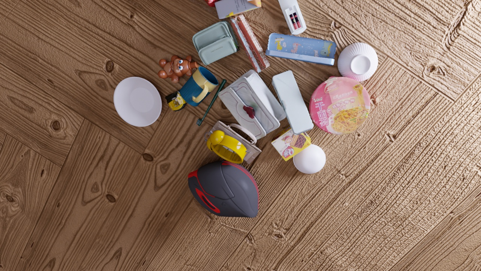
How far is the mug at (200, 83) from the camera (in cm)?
111.2
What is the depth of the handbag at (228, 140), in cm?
110.2
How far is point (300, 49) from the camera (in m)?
1.005
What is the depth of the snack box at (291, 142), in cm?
114.4
